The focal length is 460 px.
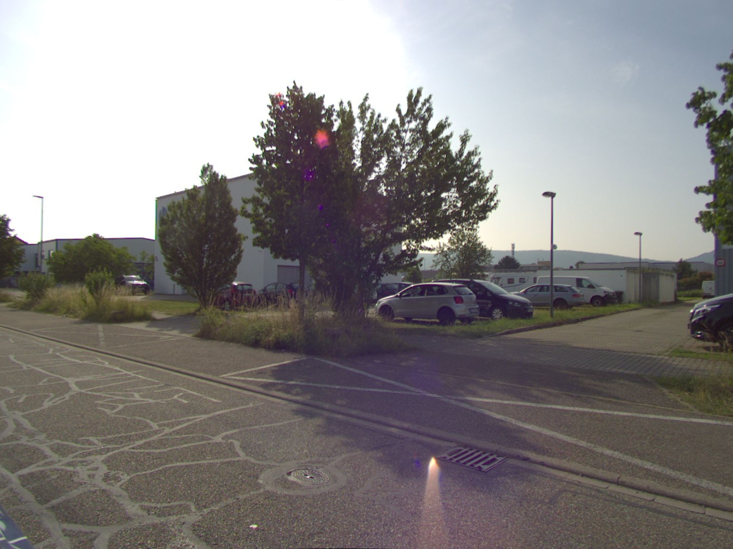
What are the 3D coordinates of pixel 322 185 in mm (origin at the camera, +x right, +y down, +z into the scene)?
(-977, -1942, 10154)

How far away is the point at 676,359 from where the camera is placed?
884 centimetres

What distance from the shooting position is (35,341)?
1261 centimetres

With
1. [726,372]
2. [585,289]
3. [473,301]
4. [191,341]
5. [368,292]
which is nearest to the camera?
[726,372]

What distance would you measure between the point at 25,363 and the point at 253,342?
4.51m

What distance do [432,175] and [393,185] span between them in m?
1.90

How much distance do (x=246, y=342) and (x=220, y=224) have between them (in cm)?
1071

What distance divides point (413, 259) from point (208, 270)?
1022 cm

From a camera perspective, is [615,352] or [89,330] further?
[89,330]

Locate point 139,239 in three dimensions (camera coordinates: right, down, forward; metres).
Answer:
(-36.88, -5.48, 72.42)

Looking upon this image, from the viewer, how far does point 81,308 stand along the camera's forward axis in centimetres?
2023

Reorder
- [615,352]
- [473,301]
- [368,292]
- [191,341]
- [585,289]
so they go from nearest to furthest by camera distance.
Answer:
1. [615,352]
2. [191,341]
3. [368,292]
4. [473,301]
5. [585,289]

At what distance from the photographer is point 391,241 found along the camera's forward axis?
13.6 metres

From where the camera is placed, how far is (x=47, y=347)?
11209 millimetres

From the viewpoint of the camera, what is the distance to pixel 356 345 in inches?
373

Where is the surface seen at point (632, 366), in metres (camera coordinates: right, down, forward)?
(4.61, 1.56, 8.20)

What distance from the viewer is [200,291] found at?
2041 cm

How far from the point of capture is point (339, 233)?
37.0 feet

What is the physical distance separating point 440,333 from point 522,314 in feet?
18.4

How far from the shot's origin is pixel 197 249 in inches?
787

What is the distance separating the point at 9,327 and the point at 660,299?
4092 cm

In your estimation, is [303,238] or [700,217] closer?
[700,217]

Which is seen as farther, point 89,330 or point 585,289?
point 585,289
